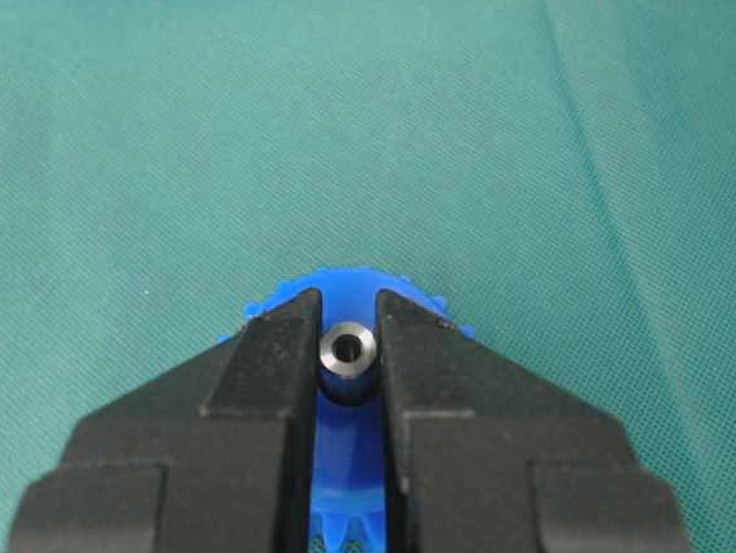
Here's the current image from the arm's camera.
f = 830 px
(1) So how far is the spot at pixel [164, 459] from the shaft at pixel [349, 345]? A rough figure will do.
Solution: It comes to 7 cm.
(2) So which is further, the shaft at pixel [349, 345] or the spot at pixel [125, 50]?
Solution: Looks like the spot at pixel [125, 50].
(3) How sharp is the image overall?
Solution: It is slightly soft, with the nearest parts of the gripper fingers blurry.
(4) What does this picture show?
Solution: Two dark gripper fingers are positioned around a metal cylinder with a hole in its end, above a blue toothed plastic piece on a green cloth.
